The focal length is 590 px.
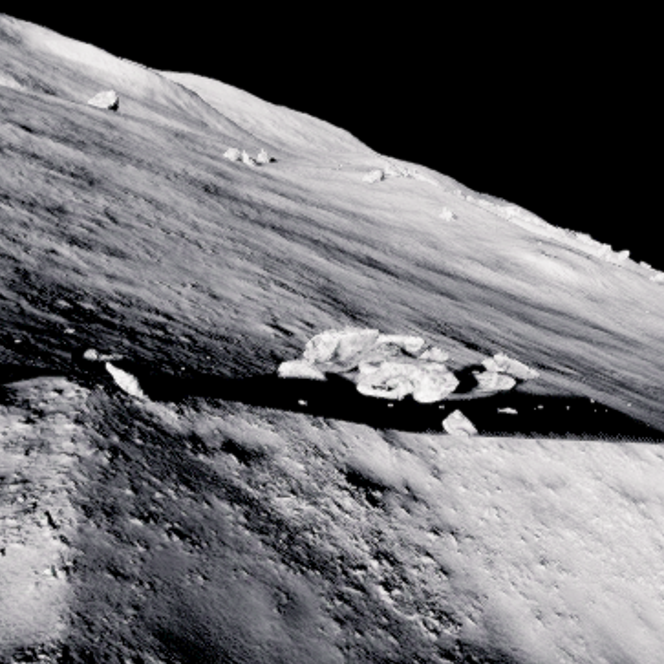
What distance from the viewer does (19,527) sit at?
3.97 meters

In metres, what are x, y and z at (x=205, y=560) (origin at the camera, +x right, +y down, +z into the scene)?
(-0.91, 1.69, 4.26)

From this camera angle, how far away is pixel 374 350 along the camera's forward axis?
10.1 metres

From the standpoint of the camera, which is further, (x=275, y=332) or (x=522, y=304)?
(x=522, y=304)

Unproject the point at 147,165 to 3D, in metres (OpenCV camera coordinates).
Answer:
(-21.66, -19.44, 77.59)

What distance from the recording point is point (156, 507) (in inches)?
181

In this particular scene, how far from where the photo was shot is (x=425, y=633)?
4619 millimetres

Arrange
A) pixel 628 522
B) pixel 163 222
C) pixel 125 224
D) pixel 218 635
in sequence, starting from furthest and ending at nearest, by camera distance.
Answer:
pixel 163 222 > pixel 125 224 > pixel 628 522 > pixel 218 635

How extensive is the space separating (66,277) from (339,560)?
999 inches

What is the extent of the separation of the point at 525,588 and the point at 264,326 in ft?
79.7

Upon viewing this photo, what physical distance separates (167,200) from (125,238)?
20.4 meters

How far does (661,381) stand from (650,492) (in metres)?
51.6

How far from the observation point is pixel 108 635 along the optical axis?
3312 millimetres

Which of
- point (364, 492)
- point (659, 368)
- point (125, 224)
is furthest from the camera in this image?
point (659, 368)

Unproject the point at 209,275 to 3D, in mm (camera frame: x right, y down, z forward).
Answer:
(-6843, -3029, 35810)

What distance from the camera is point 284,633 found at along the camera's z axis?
12.8 ft

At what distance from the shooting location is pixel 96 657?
10.3ft

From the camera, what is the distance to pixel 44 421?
520 cm

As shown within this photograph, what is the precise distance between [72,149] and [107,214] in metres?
30.8

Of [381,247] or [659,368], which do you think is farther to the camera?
[381,247]

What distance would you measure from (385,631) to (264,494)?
168 centimetres

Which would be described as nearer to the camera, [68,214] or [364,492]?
[364,492]

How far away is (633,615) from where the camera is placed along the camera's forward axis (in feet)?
18.4
